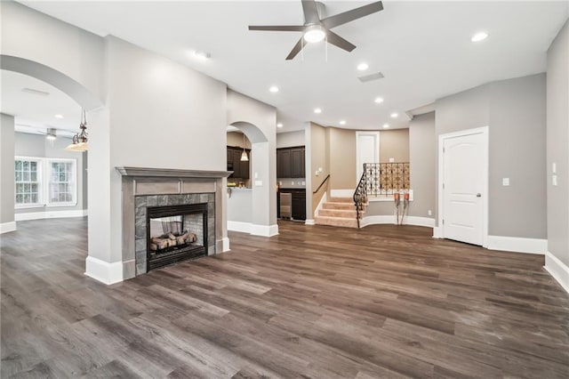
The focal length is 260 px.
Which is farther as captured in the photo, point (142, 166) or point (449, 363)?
point (142, 166)

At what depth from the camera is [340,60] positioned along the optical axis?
13.0 feet

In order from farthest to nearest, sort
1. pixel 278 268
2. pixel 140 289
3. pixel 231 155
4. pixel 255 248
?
1. pixel 231 155
2. pixel 255 248
3. pixel 278 268
4. pixel 140 289

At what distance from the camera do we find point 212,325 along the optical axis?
2.25 metres

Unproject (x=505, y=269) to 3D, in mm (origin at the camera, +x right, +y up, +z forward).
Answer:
(3167, -1141, 3723)

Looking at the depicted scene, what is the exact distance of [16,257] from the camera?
14.4 ft

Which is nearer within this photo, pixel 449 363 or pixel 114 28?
pixel 449 363

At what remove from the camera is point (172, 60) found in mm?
3912

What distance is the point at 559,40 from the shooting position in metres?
3.23

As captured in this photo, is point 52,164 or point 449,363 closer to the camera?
point 449,363

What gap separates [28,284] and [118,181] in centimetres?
165

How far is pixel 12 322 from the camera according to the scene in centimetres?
233

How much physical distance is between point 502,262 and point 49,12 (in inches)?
269

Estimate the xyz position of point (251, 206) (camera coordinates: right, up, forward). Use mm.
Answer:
(-861, -447, 6703)

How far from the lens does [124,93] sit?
336 centimetres

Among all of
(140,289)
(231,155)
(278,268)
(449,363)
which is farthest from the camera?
(231,155)

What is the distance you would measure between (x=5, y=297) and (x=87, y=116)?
7.52 feet

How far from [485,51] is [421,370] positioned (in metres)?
4.23

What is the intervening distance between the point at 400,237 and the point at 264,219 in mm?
3202

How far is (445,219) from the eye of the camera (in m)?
5.68

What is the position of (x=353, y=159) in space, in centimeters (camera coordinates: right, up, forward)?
(248, 107, 934)

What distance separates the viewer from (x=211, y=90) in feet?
14.8

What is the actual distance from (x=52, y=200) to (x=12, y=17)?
9358 mm
